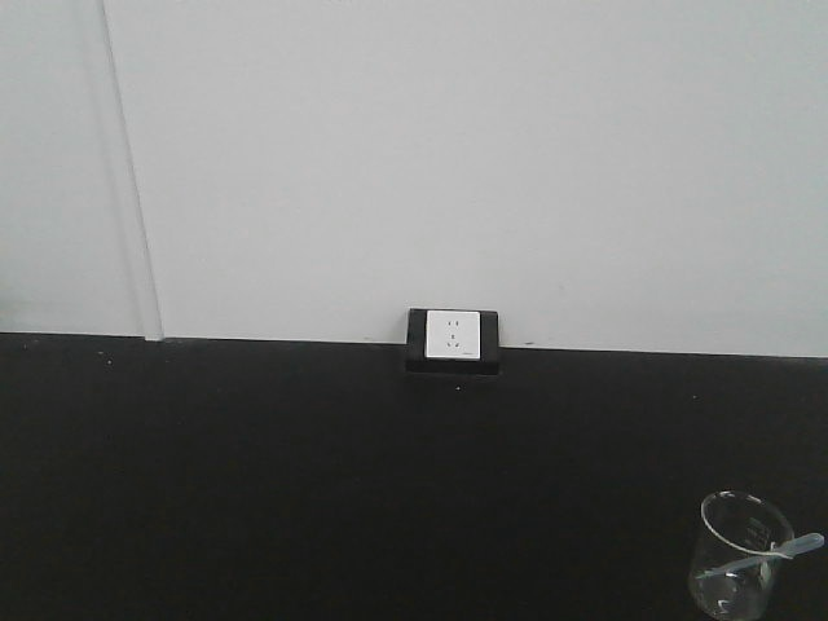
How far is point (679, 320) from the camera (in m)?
1.046
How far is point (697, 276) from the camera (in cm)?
101.1
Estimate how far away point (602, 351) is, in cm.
105.9
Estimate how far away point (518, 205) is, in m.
0.967
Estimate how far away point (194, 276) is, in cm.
105.3
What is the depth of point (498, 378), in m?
0.987
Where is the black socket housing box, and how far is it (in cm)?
(490, 360), 99.0 cm
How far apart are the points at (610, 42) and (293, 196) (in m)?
0.507
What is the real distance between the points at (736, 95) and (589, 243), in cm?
28.4
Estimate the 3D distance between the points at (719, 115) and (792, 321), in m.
0.361
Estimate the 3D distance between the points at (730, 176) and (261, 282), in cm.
74.1
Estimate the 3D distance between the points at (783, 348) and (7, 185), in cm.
127.3
